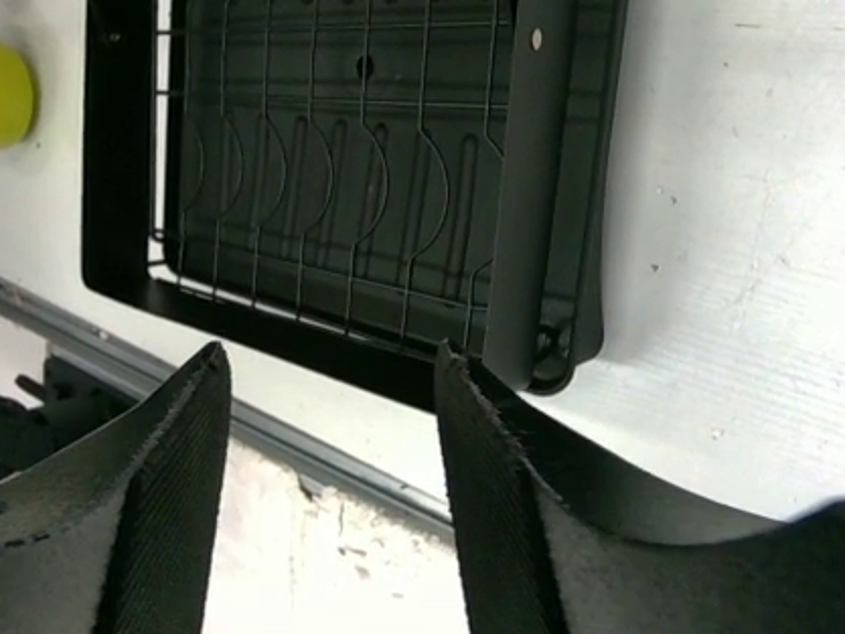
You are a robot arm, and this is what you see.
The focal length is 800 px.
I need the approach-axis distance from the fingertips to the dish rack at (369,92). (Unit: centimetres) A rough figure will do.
26 centimetres.
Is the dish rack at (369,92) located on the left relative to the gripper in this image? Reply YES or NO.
NO.
